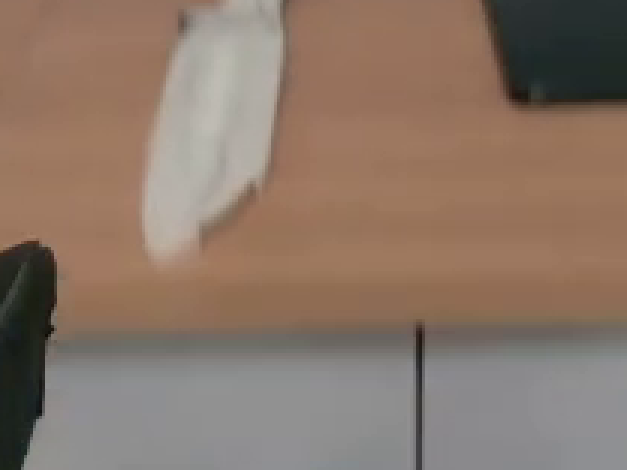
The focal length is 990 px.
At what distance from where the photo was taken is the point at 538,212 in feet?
0.990

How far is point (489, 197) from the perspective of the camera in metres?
0.307

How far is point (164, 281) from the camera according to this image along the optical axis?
296 mm

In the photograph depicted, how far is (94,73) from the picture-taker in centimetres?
38.3

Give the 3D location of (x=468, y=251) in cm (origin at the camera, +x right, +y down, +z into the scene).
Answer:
(4.6, 0.5, 29.3)

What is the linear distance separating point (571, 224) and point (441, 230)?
40 mm

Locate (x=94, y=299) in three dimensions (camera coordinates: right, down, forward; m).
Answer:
(-0.066, 0.020, 0.299)

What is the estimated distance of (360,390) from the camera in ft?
1.067

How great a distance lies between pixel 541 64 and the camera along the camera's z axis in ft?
1.179

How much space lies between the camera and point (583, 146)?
1.059 feet

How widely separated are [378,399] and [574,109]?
120mm

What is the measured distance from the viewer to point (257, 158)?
0.320 meters

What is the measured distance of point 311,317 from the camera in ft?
0.957

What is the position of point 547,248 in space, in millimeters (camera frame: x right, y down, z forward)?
(69, 4, 292)
